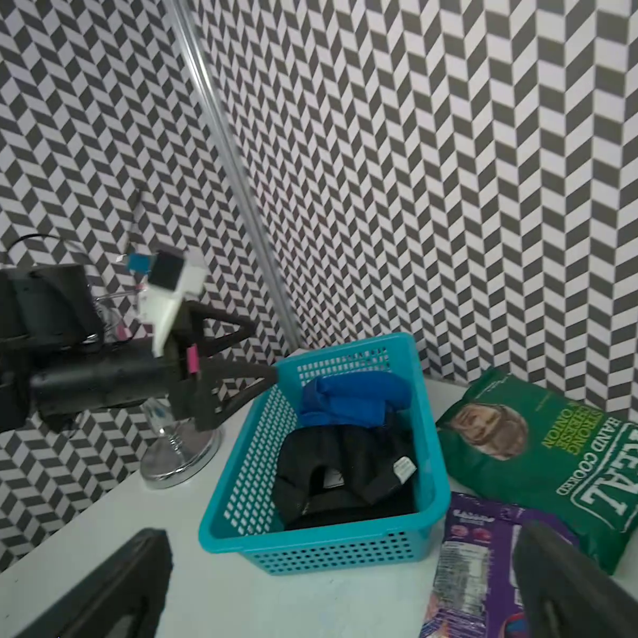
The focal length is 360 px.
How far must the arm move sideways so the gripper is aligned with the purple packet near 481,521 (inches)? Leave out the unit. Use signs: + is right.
+7.0

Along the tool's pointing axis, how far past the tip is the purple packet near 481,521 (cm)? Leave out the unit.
19.5

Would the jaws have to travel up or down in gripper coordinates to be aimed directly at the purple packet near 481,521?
down

